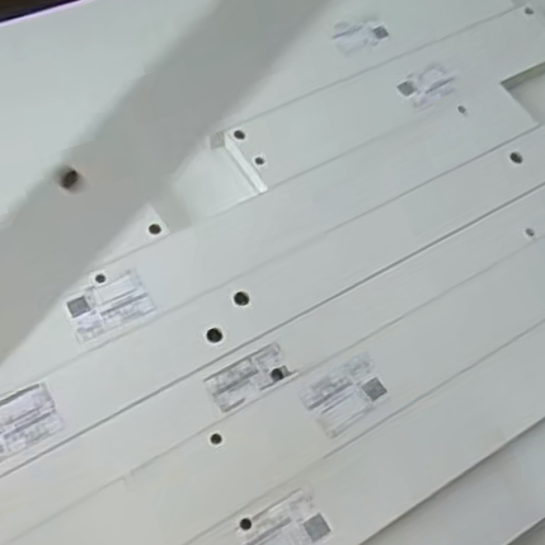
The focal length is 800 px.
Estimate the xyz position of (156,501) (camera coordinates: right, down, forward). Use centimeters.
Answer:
(-7.4, 14.7, 52.2)

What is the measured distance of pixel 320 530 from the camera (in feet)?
1.682

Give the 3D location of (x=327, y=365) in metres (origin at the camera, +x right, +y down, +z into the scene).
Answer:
(0.039, 0.066, 0.569)

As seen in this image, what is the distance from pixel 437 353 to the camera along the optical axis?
1.882 feet

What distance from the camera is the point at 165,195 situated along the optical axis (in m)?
0.640

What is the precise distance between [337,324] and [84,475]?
200mm

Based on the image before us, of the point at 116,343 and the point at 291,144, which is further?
the point at 291,144

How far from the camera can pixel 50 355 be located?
562mm

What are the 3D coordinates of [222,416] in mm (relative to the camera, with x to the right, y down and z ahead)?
(-33, 97, 547)

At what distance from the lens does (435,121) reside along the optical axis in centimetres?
69.6

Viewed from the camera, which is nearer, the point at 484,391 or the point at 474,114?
the point at 484,391

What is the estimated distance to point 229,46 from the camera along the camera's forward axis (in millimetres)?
739

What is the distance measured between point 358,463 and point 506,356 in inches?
5.37

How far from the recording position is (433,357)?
57.1 centimetres

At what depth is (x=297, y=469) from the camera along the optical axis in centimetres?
53.3

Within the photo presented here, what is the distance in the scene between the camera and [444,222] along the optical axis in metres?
0.646

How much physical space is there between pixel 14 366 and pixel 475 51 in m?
0.480

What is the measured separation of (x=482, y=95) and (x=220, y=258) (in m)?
0.288

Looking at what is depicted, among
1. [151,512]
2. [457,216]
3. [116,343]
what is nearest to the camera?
[151,512]

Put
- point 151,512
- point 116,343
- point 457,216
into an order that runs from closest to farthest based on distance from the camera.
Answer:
point 151,512 < point 116,343 < point 457,216

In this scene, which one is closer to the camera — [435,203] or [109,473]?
[109,473]

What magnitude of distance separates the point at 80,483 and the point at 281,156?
301mm

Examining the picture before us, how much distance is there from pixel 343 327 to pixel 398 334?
0.040 meters
